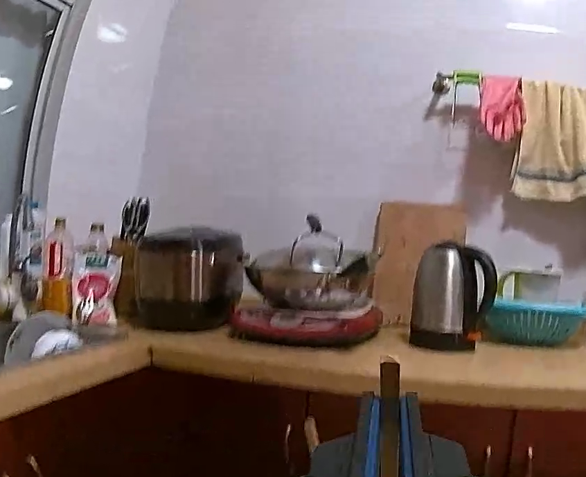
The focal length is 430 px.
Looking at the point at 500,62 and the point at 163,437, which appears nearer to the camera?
the point at 163,437

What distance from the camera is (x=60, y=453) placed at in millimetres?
584

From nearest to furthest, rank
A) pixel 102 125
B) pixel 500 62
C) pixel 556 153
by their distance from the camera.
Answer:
pixel 556 153 < pixel 500 62 < pixel 102 125

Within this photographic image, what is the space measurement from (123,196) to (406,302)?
43.38 inches

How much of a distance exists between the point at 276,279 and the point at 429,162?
1.991 feet

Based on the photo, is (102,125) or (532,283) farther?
(102,125)

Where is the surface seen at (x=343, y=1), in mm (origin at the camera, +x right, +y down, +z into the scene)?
(133, -852, 1361)

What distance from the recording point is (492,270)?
30.91 inches

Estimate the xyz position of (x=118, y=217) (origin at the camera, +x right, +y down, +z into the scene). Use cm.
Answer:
(-66.4, -9.6, 152.7)

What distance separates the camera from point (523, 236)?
1105 mm

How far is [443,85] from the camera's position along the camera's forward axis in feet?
3.870

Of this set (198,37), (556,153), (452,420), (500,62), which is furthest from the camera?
(198,37)

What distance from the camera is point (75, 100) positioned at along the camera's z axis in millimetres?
1271

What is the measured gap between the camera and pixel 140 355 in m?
0.817

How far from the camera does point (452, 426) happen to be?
625 millimetres

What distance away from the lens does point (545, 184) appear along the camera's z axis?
102.6 centimetres

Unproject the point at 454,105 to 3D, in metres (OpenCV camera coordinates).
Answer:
(0.472, -0.420, 1.201)

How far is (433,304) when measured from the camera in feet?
2.807

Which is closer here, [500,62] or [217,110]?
[500,62]

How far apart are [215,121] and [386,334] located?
3.199 feet

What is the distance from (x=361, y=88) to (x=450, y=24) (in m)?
0.371

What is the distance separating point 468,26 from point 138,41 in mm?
1223

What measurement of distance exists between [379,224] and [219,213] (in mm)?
561
